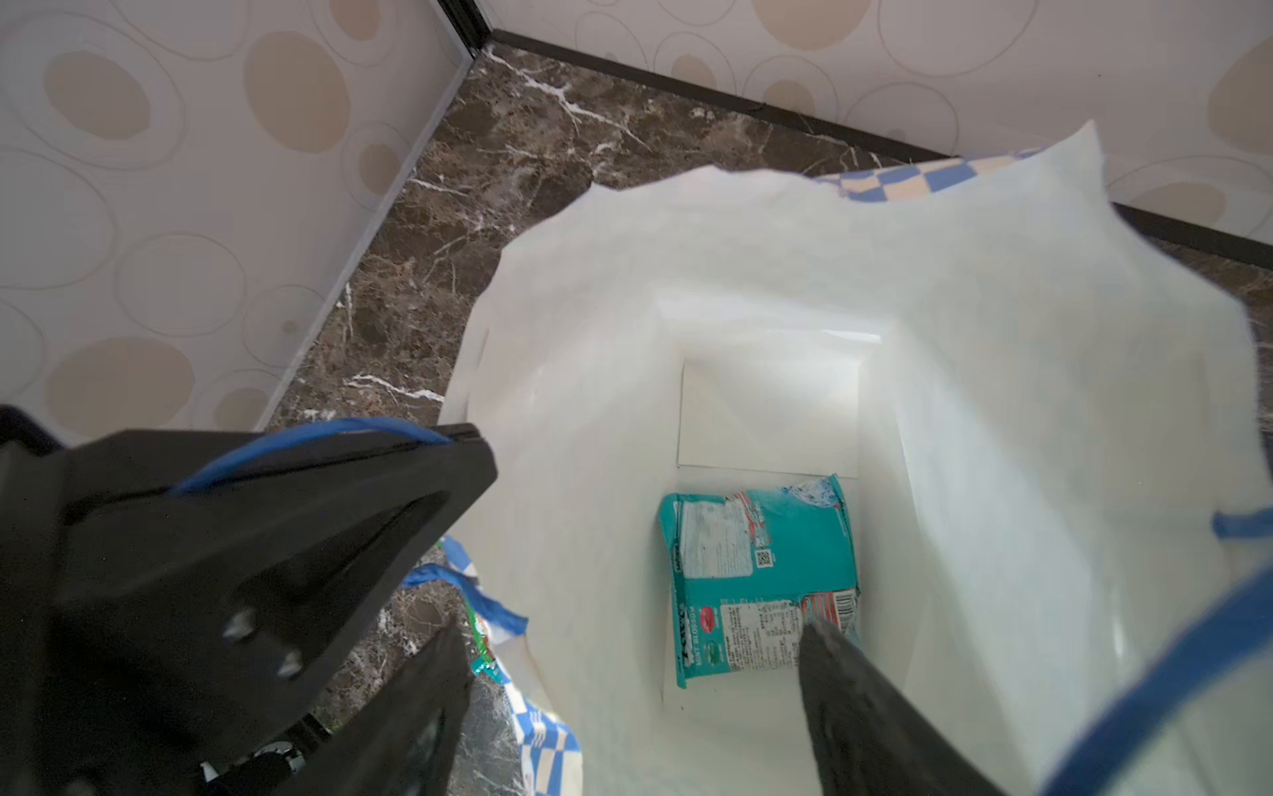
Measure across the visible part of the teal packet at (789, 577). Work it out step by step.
True span: about 13.7 cm
Endpoints: (673, 591), (856, 570)
Span in pixels = sqrt((856 - 673)^2 + (591 - 570)^2) = 184 px
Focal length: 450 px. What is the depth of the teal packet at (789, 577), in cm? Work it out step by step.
Depth = focal length * true span / span in pixels = 450 * 13.7 / 184 = 33.5 cm
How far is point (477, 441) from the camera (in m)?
0.131
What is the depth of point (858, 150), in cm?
42.8
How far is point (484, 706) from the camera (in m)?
0.397
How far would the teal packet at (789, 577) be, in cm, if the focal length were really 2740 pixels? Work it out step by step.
Depth = focal length * true span / span in pixels = 2740 * 13.7 / 184 = 204.0 cm
